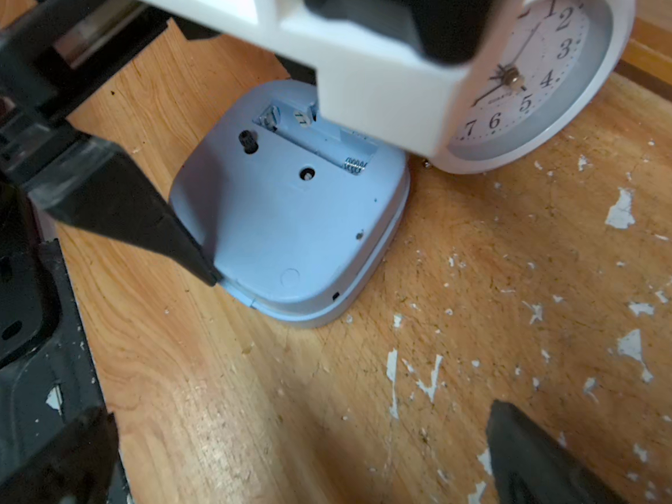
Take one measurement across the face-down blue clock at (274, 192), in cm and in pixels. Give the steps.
Actual size ≈ 8.6 cm
Endpoints: (202, 140), (377, 266)
Size in pixels = √((377 − 202)² + (266 − 140)²) = 216 px
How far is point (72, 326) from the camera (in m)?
0.20
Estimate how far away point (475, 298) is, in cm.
16.2
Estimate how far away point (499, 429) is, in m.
0.09
